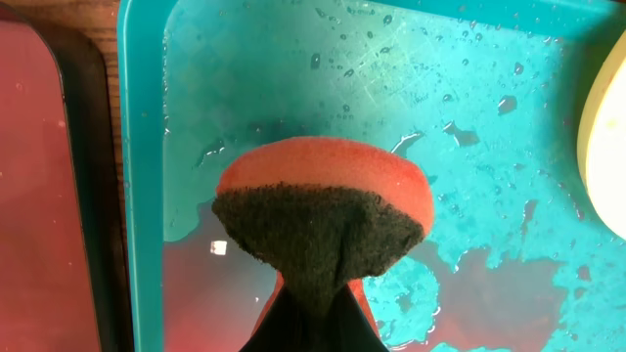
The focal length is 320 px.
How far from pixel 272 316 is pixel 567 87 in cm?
19.4

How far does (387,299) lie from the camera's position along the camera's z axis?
8.50 inches

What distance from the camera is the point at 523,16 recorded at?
0.502ft

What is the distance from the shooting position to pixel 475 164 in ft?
0.60

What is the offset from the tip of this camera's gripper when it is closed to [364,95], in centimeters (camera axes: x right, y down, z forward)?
(2.7, -7.7, 7.2)

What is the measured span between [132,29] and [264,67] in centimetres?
6.1

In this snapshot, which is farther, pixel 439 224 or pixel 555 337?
pixel 555 337

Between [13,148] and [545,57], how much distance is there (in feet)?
0.94

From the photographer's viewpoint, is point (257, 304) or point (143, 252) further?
point (257, 304)

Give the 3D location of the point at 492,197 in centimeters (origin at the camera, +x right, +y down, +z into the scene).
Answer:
(10.7, 1.2, 19.1)

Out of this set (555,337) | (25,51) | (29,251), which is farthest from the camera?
(555,337)

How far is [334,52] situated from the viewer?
0.523 feet

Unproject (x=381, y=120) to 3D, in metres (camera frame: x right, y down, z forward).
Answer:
(0.036, -0.030, 0.172)

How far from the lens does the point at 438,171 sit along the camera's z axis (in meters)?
0.18

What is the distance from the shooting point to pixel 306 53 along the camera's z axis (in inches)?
6.27

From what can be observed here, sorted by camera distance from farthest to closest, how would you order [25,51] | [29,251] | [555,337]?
[555,337] > [29,251] > [25,51]

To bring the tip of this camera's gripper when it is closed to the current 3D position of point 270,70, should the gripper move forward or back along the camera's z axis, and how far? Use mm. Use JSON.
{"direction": "forward", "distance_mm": 67}

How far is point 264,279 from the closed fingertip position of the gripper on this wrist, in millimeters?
121

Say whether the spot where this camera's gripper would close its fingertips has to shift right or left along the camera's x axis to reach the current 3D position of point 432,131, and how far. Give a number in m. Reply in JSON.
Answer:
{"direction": "right", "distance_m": 0.066}

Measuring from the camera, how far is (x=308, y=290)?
7.3 centimetres

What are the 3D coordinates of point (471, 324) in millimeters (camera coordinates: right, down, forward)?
(113, 106, 227)

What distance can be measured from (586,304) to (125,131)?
1.031 feet

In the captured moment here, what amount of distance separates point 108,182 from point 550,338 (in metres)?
0.32

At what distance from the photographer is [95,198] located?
0.16 meters

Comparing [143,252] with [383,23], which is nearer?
[383,23]

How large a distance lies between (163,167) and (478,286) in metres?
0.21

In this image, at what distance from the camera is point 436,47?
0.16m
